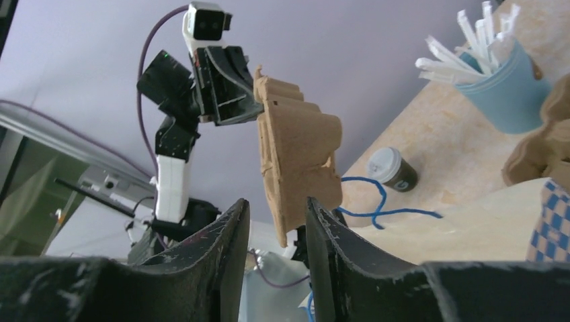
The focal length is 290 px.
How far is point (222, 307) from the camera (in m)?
0.082
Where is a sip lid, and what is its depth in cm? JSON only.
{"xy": [384, 161], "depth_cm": 64.4}
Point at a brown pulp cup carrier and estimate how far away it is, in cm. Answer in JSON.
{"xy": [539, 159], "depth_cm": 44.3}
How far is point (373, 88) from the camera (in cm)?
85.6
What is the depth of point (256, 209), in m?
1.036
